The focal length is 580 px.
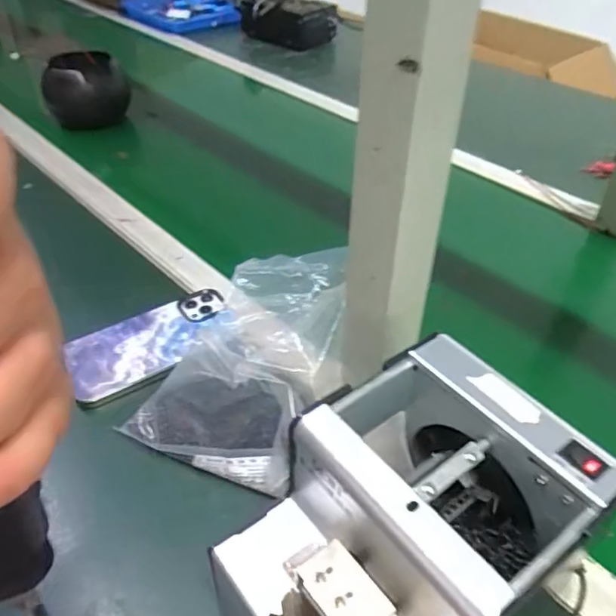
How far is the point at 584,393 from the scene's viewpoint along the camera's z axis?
21.73 inches

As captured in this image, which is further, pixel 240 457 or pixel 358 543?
pixel 240 457

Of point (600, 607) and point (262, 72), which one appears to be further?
point (262, 72)

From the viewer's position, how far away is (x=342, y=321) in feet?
1.413

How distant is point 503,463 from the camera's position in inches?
11.93

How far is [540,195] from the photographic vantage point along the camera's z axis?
0.756m

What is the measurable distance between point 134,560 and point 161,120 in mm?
745

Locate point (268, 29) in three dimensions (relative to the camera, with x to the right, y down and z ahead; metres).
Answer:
(-0.088, -0.621, 1.283)

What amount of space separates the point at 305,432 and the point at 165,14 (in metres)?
1.535

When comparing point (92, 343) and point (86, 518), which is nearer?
point (86, 518)

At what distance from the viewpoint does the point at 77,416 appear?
476 mm

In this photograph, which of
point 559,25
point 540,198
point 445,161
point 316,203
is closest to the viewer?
point 445,161

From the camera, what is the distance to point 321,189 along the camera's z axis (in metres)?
0.939

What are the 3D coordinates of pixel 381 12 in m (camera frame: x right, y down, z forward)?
(0.036, -0.145, 0.283)

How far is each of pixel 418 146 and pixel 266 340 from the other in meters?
0.219

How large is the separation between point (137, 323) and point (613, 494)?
42.5 cm

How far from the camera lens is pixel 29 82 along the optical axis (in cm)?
92.1

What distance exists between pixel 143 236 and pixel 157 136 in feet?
1.089

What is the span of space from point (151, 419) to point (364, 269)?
21.8 centimetres

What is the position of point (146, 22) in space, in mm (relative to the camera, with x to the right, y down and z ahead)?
(-413, -732, 1477)

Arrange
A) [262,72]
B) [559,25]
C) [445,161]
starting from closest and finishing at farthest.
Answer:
[445,161] < [262,72] < [559,25]

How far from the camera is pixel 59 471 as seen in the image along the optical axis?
1.481 ft

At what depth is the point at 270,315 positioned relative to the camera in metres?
0.506
